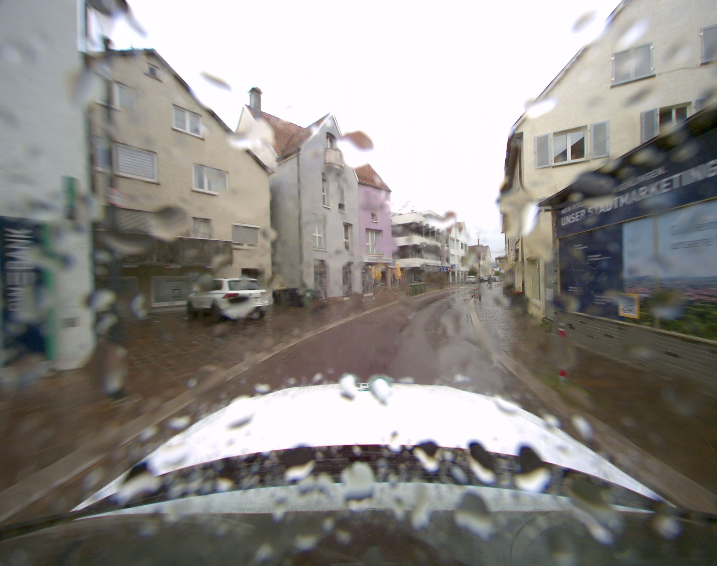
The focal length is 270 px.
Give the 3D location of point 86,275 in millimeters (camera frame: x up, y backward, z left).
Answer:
(99, -4749, 4912)

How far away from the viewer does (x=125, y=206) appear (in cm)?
356

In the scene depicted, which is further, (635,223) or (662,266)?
(635,223)

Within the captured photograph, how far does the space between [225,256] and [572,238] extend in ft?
43.1

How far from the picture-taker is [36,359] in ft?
13.7

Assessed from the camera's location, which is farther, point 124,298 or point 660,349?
point 660,349

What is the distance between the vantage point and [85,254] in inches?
186

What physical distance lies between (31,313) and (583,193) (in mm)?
10344

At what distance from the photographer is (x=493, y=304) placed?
1542 cm

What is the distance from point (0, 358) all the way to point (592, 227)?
1057 cm

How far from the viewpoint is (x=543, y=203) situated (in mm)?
7161

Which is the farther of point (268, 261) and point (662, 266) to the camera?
point (268, 261)

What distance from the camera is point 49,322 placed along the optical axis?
14.1 feet

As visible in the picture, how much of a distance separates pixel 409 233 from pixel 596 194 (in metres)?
39.8

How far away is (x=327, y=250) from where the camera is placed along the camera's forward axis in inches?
697

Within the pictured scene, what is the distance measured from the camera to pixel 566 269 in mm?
6591

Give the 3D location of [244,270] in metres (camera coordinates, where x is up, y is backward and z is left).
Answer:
(0.65, -16.43, 7.26)

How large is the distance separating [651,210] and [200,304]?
41.7 ft

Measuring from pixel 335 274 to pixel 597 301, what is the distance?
47.8 ft

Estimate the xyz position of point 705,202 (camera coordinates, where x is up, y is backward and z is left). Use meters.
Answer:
(1.02, -3.50, -4.46)

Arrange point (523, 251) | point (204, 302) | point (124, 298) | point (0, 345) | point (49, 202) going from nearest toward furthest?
1. point (124, 298)
2. point (0, 345)
3. point (49, 202)
4. point (204, 302)
5. point (523, 251)

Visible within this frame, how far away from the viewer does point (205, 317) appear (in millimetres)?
10664

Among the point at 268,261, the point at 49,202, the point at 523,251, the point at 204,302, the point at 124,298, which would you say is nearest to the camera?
the point at 124,298
